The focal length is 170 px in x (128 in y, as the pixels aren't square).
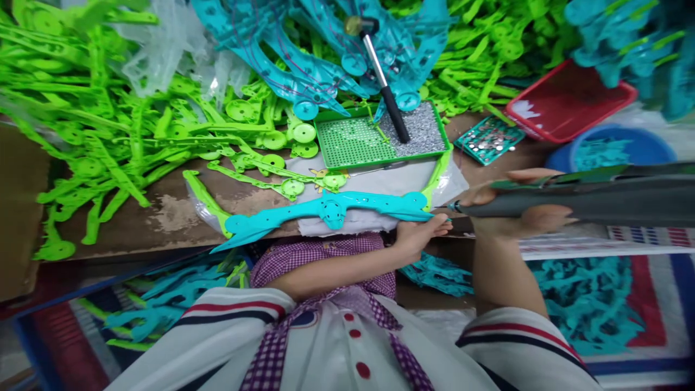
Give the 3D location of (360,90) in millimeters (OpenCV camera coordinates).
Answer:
(36, -245, 296)

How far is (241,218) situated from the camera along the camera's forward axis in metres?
0.32

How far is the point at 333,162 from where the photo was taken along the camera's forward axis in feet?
1.14

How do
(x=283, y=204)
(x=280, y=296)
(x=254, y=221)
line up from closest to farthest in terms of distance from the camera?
(x=280, y=296) < (x=254, y=221) < (x=283, y=204)

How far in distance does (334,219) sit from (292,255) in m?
0.17

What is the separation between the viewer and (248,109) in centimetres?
29.7

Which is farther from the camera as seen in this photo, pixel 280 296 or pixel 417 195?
pixel 417 195

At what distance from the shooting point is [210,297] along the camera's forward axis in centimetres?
22.2

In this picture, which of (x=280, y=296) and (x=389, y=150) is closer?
(x=280, y=296)

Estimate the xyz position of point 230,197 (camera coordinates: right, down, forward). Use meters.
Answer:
(-0.222, -0.001, 0.347)

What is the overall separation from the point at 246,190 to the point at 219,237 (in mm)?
134

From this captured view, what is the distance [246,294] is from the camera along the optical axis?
0.761 ft

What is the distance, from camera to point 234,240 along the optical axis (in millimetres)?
308

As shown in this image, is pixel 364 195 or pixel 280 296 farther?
pixel 364 195

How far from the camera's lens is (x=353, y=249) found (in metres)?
0.44

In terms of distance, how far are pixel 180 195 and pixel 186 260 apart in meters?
0.71

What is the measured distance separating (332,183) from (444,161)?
22.9 centimetres

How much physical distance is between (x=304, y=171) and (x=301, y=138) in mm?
81

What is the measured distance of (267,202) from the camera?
13.67 inches

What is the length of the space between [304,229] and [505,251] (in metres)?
0.30

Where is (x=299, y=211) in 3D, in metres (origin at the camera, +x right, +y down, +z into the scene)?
(-0.075, 0.035, 0.317)

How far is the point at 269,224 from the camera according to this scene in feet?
1.02

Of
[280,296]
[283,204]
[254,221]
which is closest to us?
[280,296]
